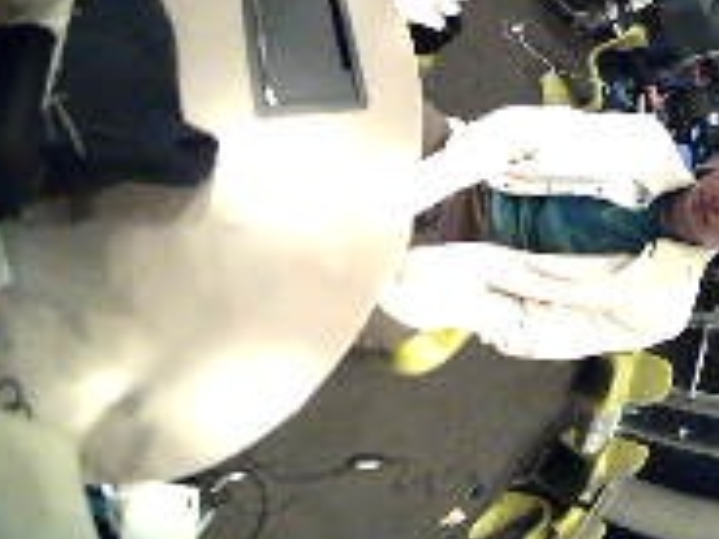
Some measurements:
What's the depth of the spot at (373, 361) in this frame? Use inches. Number only.

49.1

How far into the scene is the spot at (529, 423), counting from the camera? Use inches. Number only.

74.2

If I'm looking through this camera, how far away is the spot at (314, 5)? Use inches. Number only.

10.5

